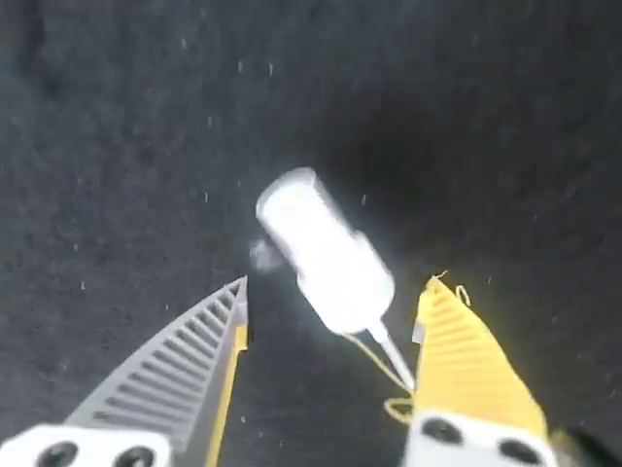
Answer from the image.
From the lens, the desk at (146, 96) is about 10.5 centimetres away.
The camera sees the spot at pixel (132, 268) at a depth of 13.8 centimetres.
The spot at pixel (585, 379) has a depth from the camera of 16.9 centimetres.
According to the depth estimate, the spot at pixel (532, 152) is 11.2 centimetres from the camera.
